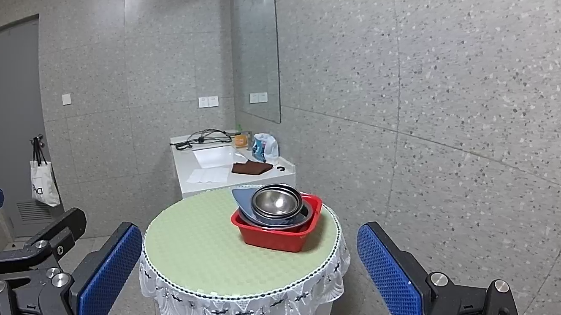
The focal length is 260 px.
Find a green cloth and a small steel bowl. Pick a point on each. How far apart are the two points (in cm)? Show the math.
Green cloth: pixel (195, 247), depth ~ 65.1 cm
Small steel bowl: pixel (275, 201), depth ~ 66.6 cm
Offset across the image ~ 24.6 cm
Depth offset = 66.6 - 65.1 = 1.5 cm
Distance = sqrt(offset across the image**2 + depth offset**2) = sqrt(24.6**2 + 1.5**2) = 24.6 cm
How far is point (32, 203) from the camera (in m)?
1.805
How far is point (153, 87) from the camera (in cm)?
197.8
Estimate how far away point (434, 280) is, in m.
0.072
